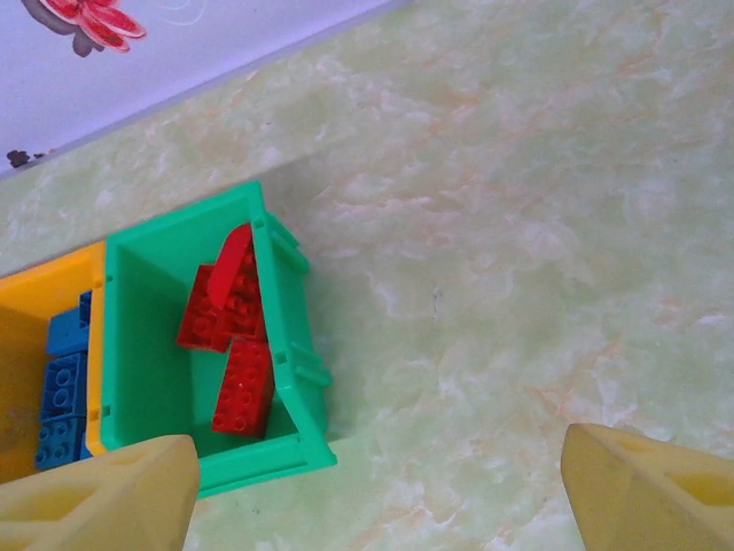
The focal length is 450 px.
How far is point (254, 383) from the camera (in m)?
0.303
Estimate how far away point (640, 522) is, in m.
0.067
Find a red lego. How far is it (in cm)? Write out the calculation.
Position in the image: (246, 395)
Edges: (237, 435), (255, 342)
Size in the image = √((255 - 237)² + (435 - 342)²) = 95 px
Real size ≈ 6.1 cm
Distance from the camera = focal length × real size / size in the image = 450 × 6.1 / 95 = 28.9 cm
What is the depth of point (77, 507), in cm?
6.4
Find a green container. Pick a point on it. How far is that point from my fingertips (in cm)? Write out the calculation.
Where the fingertips would meet: at (378, 451), depth ≈ 9.3 cm
Green container: at (162, 385), depth ≈ 30.5 cm
Forward = object depth - fingertip depth = 30.5 - 9.3 = 21.2 cm
Right of the fingertips ≈ -14.4 cm
Down from the fingertips ≈ 3.8 cm
Distance = √(forward² + right² + down²) = √(21.2² + (-14.4)² + 3.8²) = 25.9 cm
